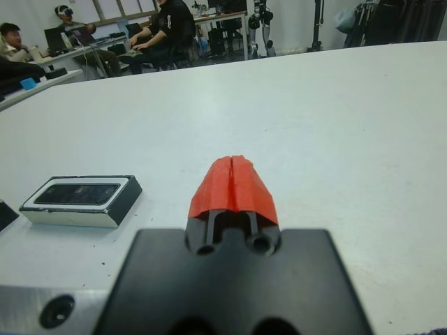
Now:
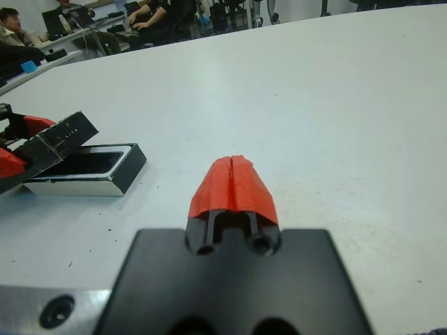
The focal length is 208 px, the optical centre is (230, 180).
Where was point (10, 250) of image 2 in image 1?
[5, 280]
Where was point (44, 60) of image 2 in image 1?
[44, 77]
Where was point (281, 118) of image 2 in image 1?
[271, 153]
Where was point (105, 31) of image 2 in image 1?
[106, 50]
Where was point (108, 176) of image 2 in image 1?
[104, 208]
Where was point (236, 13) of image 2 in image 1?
[233, 38]
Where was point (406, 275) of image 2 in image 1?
[378, 317]
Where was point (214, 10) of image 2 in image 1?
[212, 35]
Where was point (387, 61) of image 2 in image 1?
[369, 99]
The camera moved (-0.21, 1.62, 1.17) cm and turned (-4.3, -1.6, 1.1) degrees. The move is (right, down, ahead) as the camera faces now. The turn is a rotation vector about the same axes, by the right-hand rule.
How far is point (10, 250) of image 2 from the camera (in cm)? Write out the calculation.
In image 1: (5, 280)
Lens distortion: too large to triangulate
Depth by eye: about 15.5 cm
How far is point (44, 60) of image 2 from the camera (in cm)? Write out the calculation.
In image 1: (44, 77)
Lens distortion: too large to triangulate
Depth by eye: about 101.2 cm
